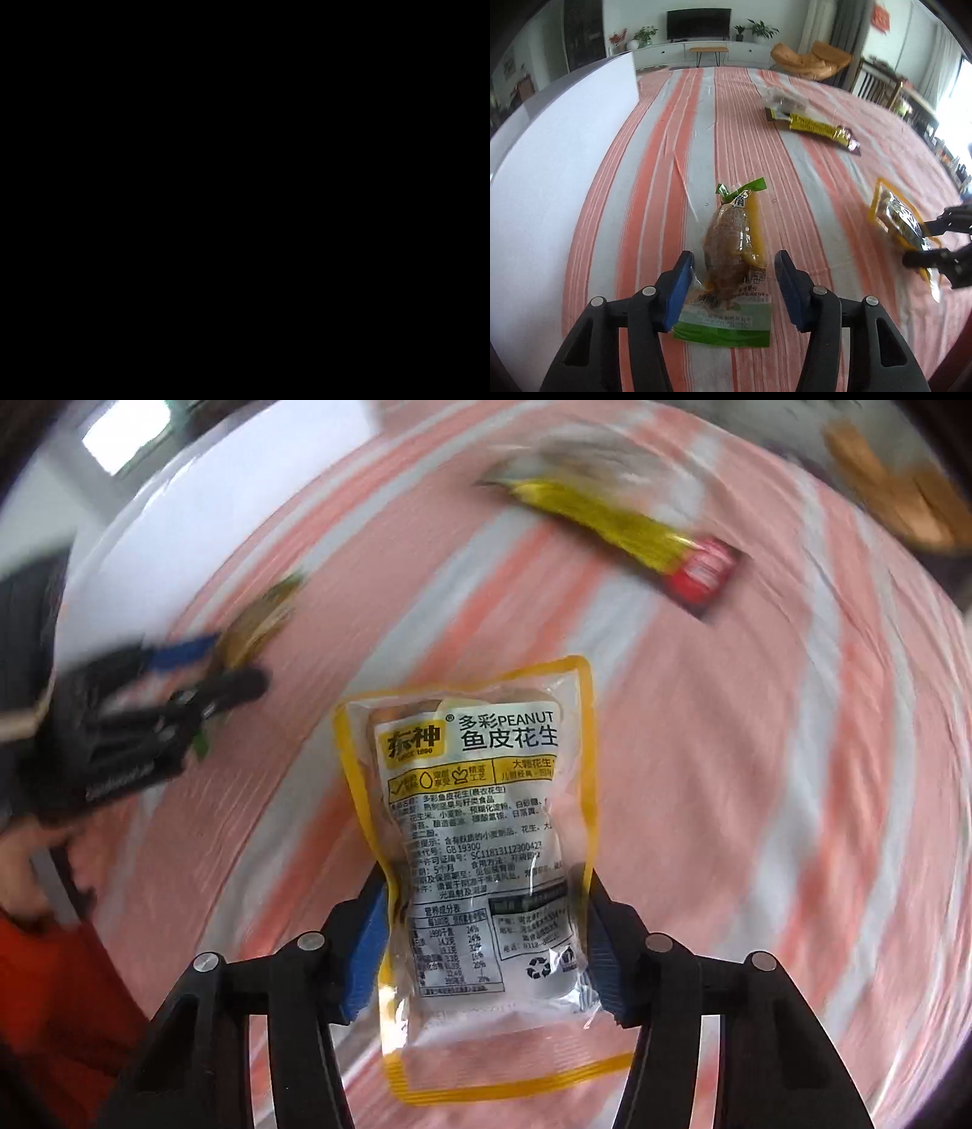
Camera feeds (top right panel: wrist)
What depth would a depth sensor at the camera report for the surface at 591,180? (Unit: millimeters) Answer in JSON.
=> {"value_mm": 156}
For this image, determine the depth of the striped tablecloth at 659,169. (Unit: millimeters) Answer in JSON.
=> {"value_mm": 173}
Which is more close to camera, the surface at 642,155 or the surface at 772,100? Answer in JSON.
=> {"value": "surface at 642,155"}
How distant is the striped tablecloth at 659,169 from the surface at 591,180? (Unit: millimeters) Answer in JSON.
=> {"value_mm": 80}
